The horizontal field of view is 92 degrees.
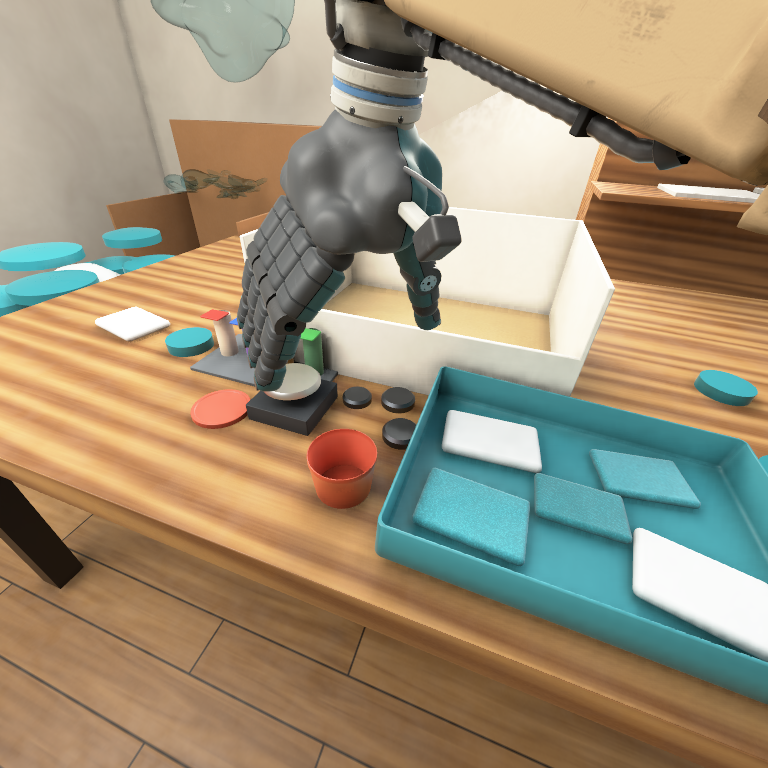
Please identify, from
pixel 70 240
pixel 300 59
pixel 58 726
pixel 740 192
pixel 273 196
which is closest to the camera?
pixel 58 726

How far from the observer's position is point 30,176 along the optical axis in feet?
6.002

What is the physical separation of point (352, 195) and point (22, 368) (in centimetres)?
81.0

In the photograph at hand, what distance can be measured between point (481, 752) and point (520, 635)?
2.392 ft

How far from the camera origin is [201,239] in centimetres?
202.1

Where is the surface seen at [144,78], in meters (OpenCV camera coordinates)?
(-1.437, -1.833, 2.194)

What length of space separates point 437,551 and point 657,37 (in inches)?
14.31

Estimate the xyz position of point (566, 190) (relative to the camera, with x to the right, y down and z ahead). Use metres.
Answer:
(0.903, -0.957, 1.808)

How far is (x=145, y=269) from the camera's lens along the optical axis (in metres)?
1.153

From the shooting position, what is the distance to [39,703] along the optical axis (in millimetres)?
848

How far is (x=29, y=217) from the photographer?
186.1cm

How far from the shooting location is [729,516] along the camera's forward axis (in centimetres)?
47.5

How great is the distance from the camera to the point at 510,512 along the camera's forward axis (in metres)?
0.439

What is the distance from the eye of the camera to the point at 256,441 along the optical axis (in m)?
0.560

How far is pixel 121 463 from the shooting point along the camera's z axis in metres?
0.516

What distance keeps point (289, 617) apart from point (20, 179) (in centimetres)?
237.9

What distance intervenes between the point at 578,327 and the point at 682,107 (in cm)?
55.6

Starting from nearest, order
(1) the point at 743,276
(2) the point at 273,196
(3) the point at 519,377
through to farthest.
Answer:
(3) the point at 519,377 → (1) the point at 743,276 → (2) the point at 273,196

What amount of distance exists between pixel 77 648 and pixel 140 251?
1657 mm

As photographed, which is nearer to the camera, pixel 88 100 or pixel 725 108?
pixel 725 108

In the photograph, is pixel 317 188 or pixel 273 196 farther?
pixel 273 196

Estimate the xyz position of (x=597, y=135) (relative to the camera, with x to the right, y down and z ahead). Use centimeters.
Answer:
(7.2, -8.4, 12.4)

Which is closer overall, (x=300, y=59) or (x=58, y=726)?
(x=58, y=726)
